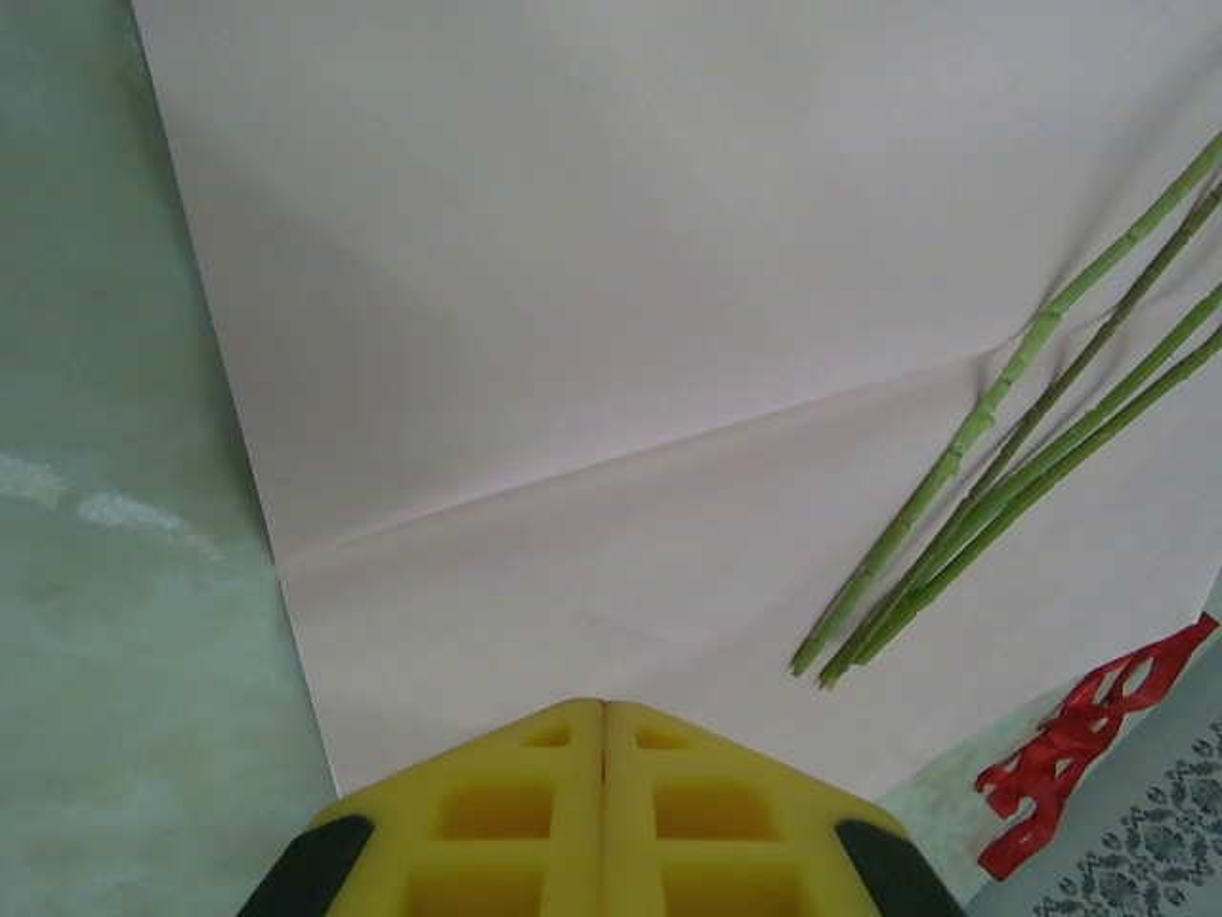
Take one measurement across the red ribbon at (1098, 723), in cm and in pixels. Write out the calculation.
Physical size ≈ 21.7 cm
Edges: (1005, 817), (1207, 615)
Apparent size = √((1207 - 1005)² + (817 - 615)²) = 286 px
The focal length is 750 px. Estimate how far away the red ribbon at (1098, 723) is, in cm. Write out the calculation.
Depth = focal length × physical size / apparent size = 750 × 21.7 / 286 = 56.9 cm
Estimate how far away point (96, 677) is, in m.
0.135
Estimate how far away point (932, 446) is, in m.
0.243
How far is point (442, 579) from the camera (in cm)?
16.5
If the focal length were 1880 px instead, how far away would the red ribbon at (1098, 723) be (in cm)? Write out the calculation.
Depth = focal length × physical size / apparent size = 1880 × 21.7 / 286 = 142.6 cm
